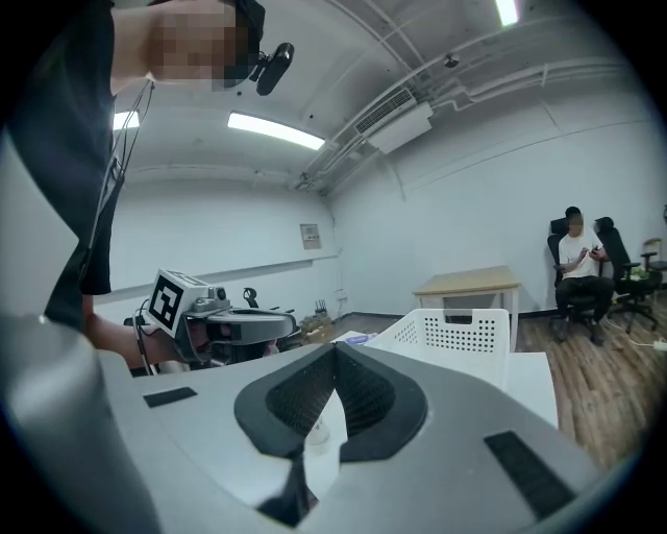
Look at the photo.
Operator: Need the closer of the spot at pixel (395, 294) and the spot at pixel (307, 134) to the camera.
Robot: the spot at pixel (307, 134)
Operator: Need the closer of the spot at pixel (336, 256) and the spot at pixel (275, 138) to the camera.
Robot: the spot at pixel (275, 138)
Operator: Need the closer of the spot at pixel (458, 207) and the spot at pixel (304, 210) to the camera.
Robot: the spot at pixel (458, 207)
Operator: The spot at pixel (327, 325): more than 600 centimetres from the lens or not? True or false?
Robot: false
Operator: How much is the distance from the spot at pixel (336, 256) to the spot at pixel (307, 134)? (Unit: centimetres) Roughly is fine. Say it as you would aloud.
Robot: two hundred fifty-six centimetres
